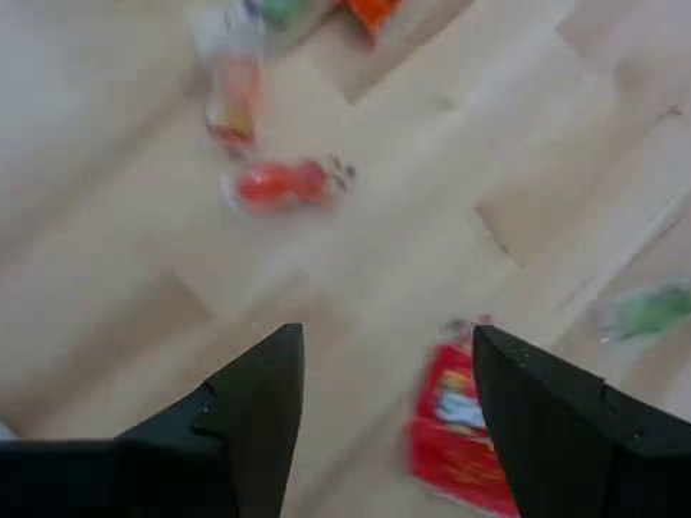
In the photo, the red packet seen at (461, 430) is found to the right of the gripper.
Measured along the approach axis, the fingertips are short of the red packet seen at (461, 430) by 3.9 inches.
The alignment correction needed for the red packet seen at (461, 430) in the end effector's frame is 1.9 inches right and 4.2 inches down.
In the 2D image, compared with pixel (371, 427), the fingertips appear higher.
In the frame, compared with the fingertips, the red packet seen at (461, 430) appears lower.
